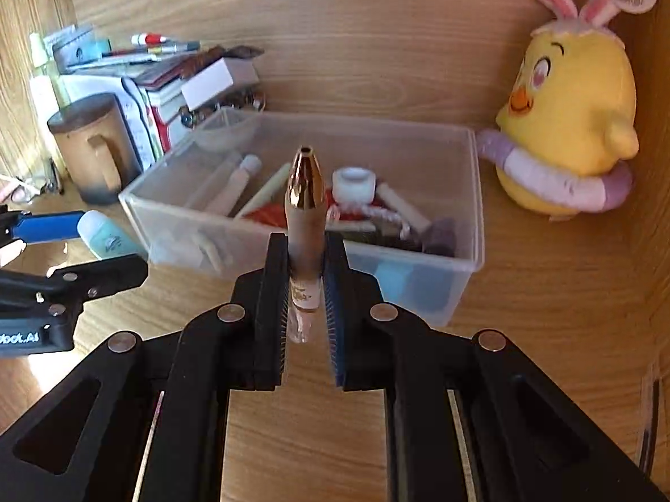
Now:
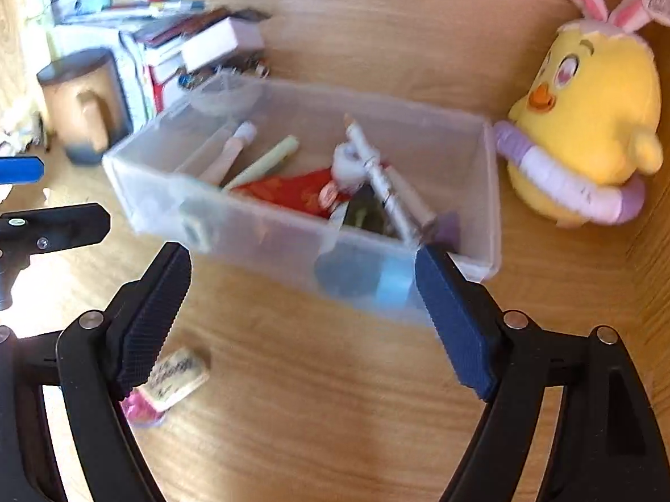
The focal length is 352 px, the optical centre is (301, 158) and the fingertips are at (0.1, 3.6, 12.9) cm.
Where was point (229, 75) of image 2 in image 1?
[228, 111]
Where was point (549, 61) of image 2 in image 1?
[525, 66]
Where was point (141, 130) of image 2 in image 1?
[151, 168]
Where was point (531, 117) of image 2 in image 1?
[512, 121]
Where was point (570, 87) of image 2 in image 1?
[545, 88]
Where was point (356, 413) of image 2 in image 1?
[367, 408]
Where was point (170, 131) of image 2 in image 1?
[178, 168]
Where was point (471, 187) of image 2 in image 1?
[462, 194]
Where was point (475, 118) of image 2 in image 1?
[459, 129]
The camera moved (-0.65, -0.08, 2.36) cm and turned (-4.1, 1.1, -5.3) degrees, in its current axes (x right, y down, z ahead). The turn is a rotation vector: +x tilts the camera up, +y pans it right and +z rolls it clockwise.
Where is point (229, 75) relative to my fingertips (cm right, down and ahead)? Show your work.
Match in image 1: (228, 111)
Lens distortion: small
Without the rotation = (228, 111) rotated by (4.1, -1.1, 5.3) degrees = (226, 78)
Parallax in x = 226 - 229 = -3 px, too small to triangulate
Depth ≈ 34.2 cm
Right of the camera ≈ -7.2 cm
Down from the camera ≈ -8.4 cm
From the fingertips = (right, down, depth) - fingertips = (-7.2, -8.4, 34.2) - (0.1, 3.6, 12.9) = (-7.3, -12.0, 21.3) cm
Between the fingers? no
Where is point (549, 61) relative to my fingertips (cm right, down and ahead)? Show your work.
Match in image 1: (525, 66)
Lens distortion: too large to triangulate
Depth ≈ 24.0 cm
Right of the camera ≈ 21.5 cm
Down from the camera ≈ -8.4 cm
From the fingertips = (right, down, depth) - fingertips = (21.5, -8.4, 24.0) - (0.1, 3.6, 12.9) = (21.4, -12.0, 11.1) cm
Between the fingers? no
